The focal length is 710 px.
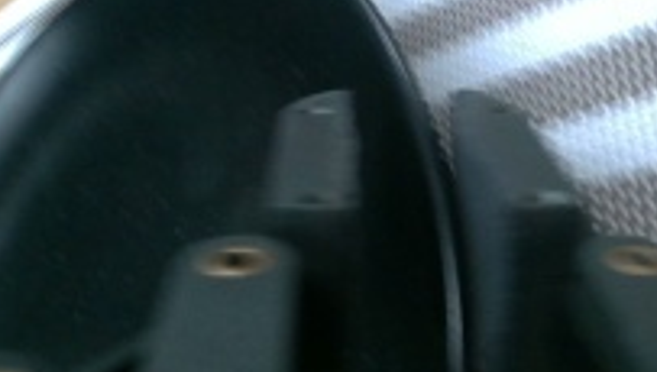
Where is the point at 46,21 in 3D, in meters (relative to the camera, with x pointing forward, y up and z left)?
(0.207, 0.049, 0.084)

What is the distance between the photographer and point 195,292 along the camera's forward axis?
0.223 ft

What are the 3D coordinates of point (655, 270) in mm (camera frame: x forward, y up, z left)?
(69, -8, -32)

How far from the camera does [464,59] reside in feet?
0.436

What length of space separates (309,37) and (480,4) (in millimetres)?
34

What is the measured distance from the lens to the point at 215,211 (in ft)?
0.538

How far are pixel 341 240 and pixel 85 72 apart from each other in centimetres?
15.3

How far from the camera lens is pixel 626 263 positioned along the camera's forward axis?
0.070 m

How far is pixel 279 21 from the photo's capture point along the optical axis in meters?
0.151

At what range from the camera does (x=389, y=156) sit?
103mm

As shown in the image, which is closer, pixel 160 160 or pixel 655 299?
pixel 655 299

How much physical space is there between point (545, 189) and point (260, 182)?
8.4 cm

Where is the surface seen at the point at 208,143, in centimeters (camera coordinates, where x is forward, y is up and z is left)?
(16.9, 1.0, 2.8)

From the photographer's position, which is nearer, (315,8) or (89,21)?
(315,8)

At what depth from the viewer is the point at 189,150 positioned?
0.174m

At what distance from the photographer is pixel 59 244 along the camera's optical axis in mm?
206

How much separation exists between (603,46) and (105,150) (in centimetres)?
14.0

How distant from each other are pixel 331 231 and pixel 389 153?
0.029 m

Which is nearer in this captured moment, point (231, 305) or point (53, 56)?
point (231, 305)

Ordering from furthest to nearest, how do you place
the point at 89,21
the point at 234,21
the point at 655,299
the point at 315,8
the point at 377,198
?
the point at 89,21
the point at 234,21
the point at 315,8
the point at 377,198
the point at 655,299

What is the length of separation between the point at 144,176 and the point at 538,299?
0.132m

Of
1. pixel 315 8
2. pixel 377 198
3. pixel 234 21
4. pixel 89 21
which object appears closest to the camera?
pixel 377 198

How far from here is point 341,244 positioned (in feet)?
0.254
